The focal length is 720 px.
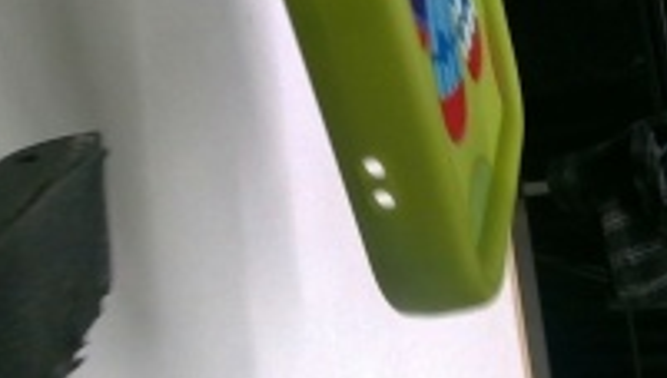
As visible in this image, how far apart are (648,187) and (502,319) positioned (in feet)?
2.43

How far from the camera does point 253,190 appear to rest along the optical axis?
0.20 metres

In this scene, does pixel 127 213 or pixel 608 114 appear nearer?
pixel 127 213

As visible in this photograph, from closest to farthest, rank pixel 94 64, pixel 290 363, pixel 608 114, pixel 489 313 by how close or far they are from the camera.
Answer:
1. pixel 94 64
2. pixel 290 363
3. pixel 489 313
4. pixel 608 114

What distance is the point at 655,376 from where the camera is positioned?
67.98 inches

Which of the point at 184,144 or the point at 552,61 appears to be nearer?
the point at 184,144

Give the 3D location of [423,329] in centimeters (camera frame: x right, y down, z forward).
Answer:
(3.7, 5.7, 30.0)

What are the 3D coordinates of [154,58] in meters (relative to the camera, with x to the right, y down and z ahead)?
(-0.043, -0.032, 0.171)

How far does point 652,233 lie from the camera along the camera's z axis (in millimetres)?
1073

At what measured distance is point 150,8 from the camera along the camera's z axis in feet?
0.56

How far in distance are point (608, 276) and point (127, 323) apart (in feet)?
3.51

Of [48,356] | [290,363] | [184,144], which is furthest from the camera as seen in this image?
[290,363]

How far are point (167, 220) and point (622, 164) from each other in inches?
40.00

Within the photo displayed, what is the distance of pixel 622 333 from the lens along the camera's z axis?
1741 millimetres

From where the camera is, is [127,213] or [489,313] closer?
[127,213]

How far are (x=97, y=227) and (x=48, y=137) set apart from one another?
0.196 ft

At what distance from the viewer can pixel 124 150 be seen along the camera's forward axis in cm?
15.9

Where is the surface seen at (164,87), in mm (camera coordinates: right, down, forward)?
(-41, -25, 173)

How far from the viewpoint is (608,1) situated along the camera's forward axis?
61.30 inches

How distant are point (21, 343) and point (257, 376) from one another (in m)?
0.13

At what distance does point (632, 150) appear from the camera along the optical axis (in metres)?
1.06

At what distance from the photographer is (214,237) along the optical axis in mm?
185

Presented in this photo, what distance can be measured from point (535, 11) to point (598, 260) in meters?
0.71
